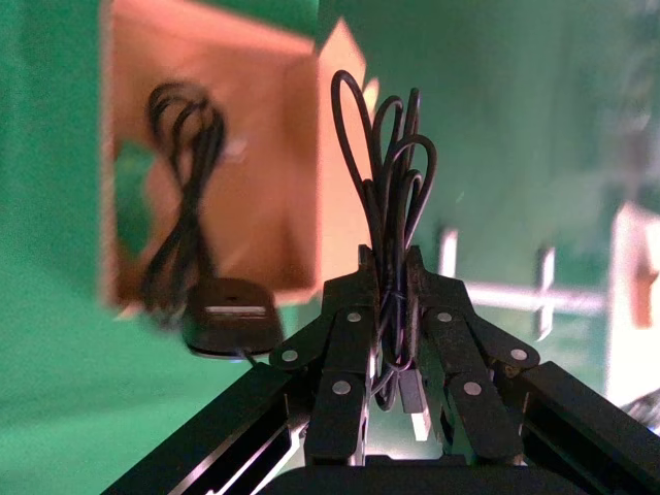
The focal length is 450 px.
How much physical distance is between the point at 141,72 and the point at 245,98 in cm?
9.4

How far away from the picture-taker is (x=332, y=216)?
1.628ft

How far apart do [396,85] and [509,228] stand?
15.66 inches

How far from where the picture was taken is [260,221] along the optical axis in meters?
0.447

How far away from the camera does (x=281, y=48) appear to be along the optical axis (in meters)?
0.442

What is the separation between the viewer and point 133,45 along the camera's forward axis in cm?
37.8

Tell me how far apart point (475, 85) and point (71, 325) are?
0.670 m

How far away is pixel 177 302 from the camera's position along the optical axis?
0.367 m

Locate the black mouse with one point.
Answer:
[229,314]

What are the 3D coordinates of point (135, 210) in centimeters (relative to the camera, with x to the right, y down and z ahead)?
(-15.8, -3.0, 37.8)

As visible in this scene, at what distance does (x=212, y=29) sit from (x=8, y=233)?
233 millimetres

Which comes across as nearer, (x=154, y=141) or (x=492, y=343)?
(x=492, y=343)

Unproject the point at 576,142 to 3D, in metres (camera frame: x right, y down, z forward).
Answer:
(0.582, -0.247, 1.020)

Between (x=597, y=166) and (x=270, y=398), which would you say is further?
(x=597, y=166)

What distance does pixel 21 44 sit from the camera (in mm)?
336

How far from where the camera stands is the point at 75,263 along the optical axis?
0.353 metres

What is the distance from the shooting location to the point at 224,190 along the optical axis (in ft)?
1.394

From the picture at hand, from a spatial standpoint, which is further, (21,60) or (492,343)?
(21,60)
